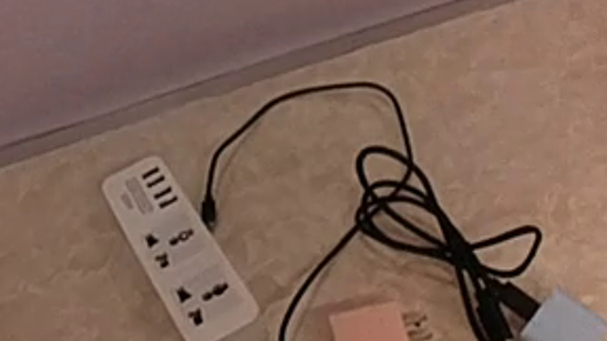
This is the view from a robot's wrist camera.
**Question:** How much jaw opening does the white power strip seen at (184, 281) require?
(a) 2.5 cm (b) 4.8 cm (c) 1.3 cm (d) 9.2 cm
**Answer:** (b) 4.8 cm

**Question:** what is distance of the white power strip seen at (184, 281) to the camera
(a) 45.3 cm (b) 18.4 cm (c) 11.7 cm (d) 28.9 cm
**Answer:** (a) 45.3 cm

